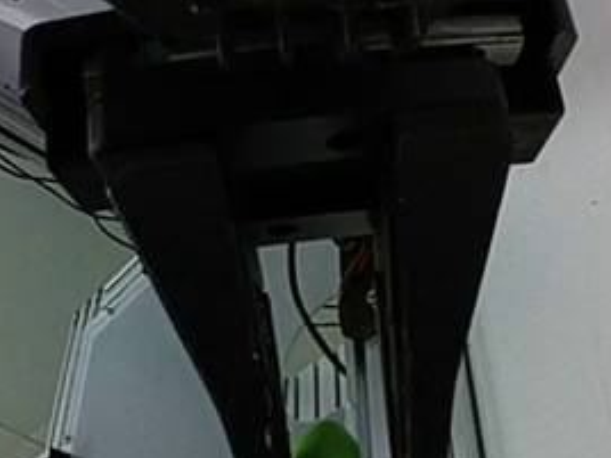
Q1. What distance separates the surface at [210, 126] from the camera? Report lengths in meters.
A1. That's 0.12m.

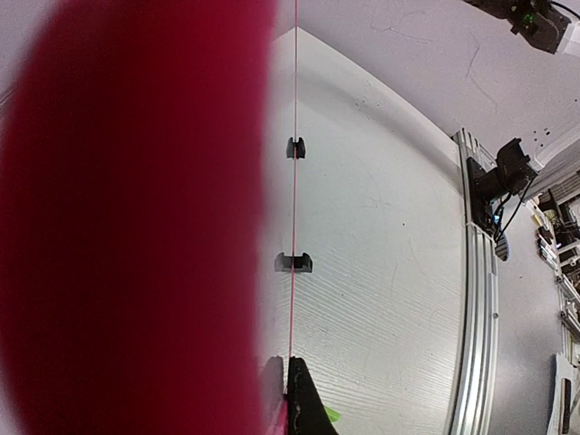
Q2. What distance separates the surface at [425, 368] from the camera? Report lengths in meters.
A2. That's 0.35m.

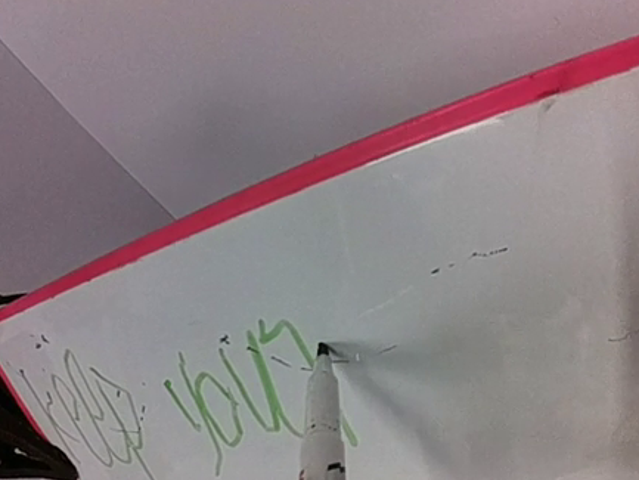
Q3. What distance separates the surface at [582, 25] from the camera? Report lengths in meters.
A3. That's 0.33m.

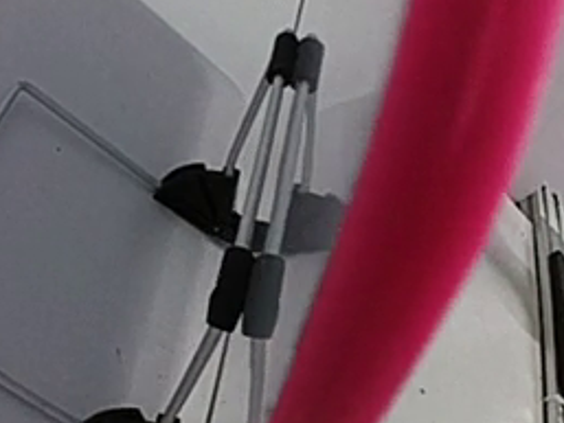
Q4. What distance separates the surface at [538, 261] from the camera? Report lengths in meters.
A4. That's 0.78m.

